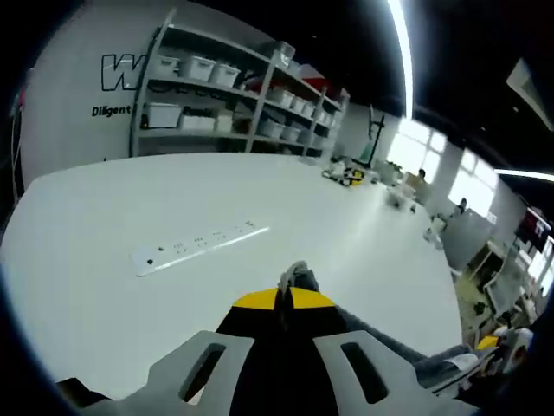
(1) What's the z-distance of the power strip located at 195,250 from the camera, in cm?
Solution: Approximately 28.2 centimetres.
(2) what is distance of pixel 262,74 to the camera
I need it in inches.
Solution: 96.2 inches or so.
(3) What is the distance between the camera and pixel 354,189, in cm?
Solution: Looks like 100.6 centimetres.
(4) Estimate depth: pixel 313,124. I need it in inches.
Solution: Pixel 313,124 sits about 128.6 inches away.
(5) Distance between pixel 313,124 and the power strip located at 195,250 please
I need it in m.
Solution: Straight line: 3.507 metres.
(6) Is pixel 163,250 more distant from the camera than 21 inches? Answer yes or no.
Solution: no
